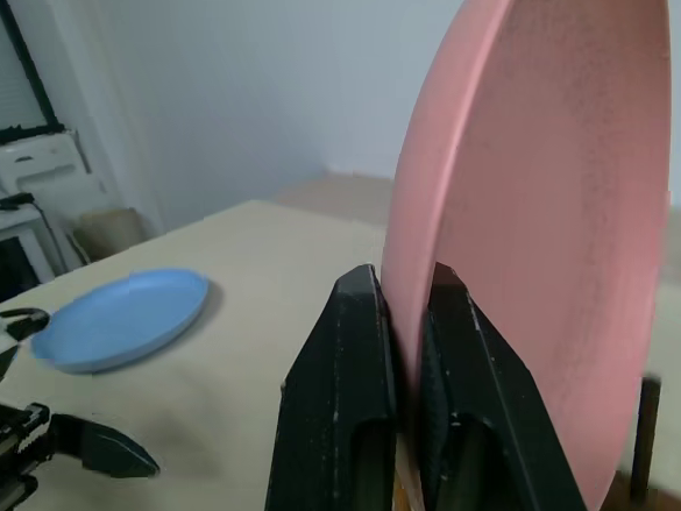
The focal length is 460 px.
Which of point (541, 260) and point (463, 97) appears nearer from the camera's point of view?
point (463, 97)

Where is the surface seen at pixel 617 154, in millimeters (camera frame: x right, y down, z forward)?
(107, -39, 174)

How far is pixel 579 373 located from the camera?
0.18 metres

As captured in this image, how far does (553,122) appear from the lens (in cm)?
14.3

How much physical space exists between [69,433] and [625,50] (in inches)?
12.98

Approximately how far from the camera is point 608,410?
0.592ft

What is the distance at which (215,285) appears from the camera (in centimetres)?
59.1

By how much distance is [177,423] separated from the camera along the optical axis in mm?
370

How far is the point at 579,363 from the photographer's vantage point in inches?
7.20

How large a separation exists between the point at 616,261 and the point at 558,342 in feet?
0.15

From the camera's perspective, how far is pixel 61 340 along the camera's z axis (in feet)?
1.68

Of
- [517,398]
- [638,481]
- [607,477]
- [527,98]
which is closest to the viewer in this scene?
[517,398]

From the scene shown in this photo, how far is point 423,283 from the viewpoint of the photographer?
67 mm

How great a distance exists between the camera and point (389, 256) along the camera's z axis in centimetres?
7.5

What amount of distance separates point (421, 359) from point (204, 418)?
1.126ft

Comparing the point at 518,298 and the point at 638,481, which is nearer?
the point at 518,298

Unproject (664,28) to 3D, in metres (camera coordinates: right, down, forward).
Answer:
(0.107, -0.075, 0.147)

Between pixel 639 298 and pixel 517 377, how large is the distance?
0.16m

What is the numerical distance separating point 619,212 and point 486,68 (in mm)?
152

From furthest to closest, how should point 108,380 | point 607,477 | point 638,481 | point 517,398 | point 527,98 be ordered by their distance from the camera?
point 108,380
point 638,481
point 607,477
point 527,98
point 517,398

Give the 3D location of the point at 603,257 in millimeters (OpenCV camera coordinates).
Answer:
(108, 1, 186)

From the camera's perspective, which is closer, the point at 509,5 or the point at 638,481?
the point at 509,5
